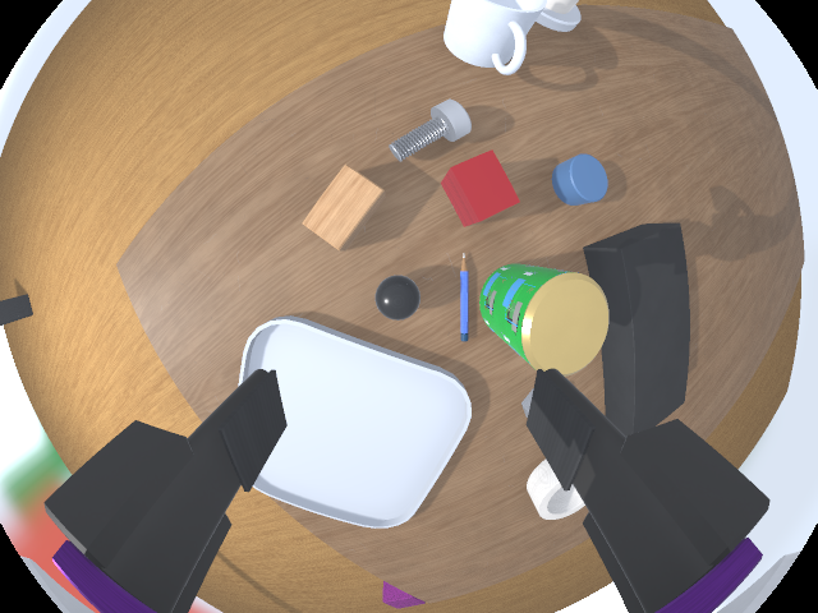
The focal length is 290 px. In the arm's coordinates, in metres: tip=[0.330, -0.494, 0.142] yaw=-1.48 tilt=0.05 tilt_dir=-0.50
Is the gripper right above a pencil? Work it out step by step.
Pencil: pixel (464, 302)
Going straight down, the gripper lands at: (401, 306)
Error right in the picture ≈ 0.060 m
Error up in the picture ≈ -0.002 m
Picture right, in the arm's axes = (cos(yaw), sin(yaw)) = (cos(-1.48), sin(-1.48)) = (0.091, -0.996)
Picture up, in the arm's axes = (-sin(yaw), cos(yaw)) = (0.996, 0.091)
Move = error right × picture right + error up × picture up = 0.060 × (0.091, -0.996) + (-0.002) × (0.996, 0.091) = (0.003, -0.060) m
New position = tip + move = (0.330, -0.494) + (0.003, -0.060) = (0.333, -0.554) m
Length of the move = √(0.003² + (-0.060)²) = 0.060 m
Lined up (within 0.02 m)? 0.060 ≥ 0.02, so no
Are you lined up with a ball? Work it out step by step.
Ball: pixel (398, 298)
Going straight down, the gripper lands at: (401, 306)
Error right in the picture ≈ -0.002 m
Error up in the picture ≈ 0.006 m
Picture right, in the arm's axes = (cos(yaw), sin(yaw)) = (cos(-1.48), sin(-1.48)) = (0.091, -0.996)
Picture up, in the arm's axes = (-sin(yaw), cos(yaw)) = (0.996, 0.091)
Move = error right × picture right + error up × picture up = -0.002 × (0.091, -0.996) + 0.006 × (0.996, 0.091) = (0.006, 0.003) m
New position = tip + move = (0.330, -0.494) + (0.006, 0.003) = (0.336, -0.491) m
Length of the move = √(0.006² + 0.003²) = 0.007 m
Lined up (within 0.02 m)? 0.007 < 0.02, so yes
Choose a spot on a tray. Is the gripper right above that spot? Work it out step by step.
Tray: pixel (354, 423)
Going straight down, the gripper lands at: (401, 306)
Error right in the picture ≈ -0.053 m
Error up in the picture ≈ -0.138 m
Picture right, in the arm's axes = (cos(yaw), sin(yaw)) = (cos(-1.48), sin(-1.48)) = (0.091, -0.996)
Picture up, in the arm's axes = (-sin(yaw), cos(yaw)) = (0.996, 0.091)
Move = error right × picture right + error up × picture up = -0.053 × (0.091, -0.996) + (-0.138) × (0.996, 0.091) = (-0.142, 0.040) m
New position = tip + move = (0.330, -0.494) + (-0.142, 0.040) = (0.188, -0.454) m
Length of the move = √((-0.142)² + 0.040²) = 0.148 m
Lined up (within 0.02 m)? 0.148 ≥ 0.02, so no
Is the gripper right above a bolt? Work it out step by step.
Bolt: pixel (444, 124)
Going straight down, the gripper lands at: (401, 306)
Error right in the picture ≈ 0.038 m
Error up in the picture ≈ 0.160 m
Picture right, in the arm's axes = (cos(yaw), sin(yaw)) = (cos(-1.48), sin(-1.48)) = (0.091, -0.996)
Picture up, in the arm's axes = (-sin(yaw), cos(yaw)) = (0.996, 0.091)
Move = error right × picture right + error up × picture up = 0.038 × (0.091, -0.996) + 0.160 × (0.996, 0.091) = (0.163, -0.023) m
New position = tip + move = (0.330, -0.494) + (0.163, -0.023) = (0.493, -0.517) m
Length of the move = √(0.163² + (-0.023)²) = 0.165 m
Lined up (within 0.02 m)? 0.165 ≥ 0.02, so no
